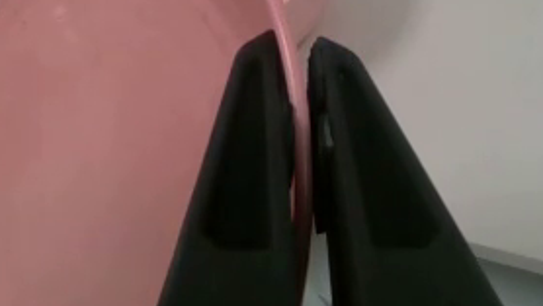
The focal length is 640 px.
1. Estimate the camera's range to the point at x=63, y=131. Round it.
About 18 cm
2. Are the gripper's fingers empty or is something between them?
The pink rim is between the fingers.
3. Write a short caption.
A black gripper holds its fingers around the edge of a pink object.
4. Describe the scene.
Two black gripper fingers sit on either side of the rim of a smooth pink object, which fills the left of the view. To the right is a plain, pale grey-white surface. The image is somewhat blurry.
